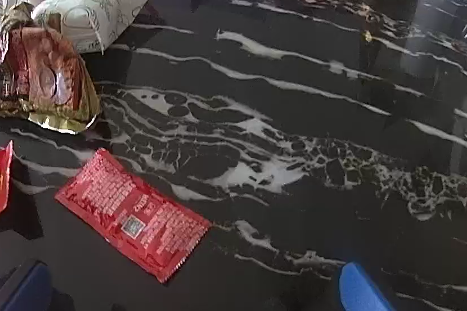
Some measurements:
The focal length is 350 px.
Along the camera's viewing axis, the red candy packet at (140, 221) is 7 inches out.
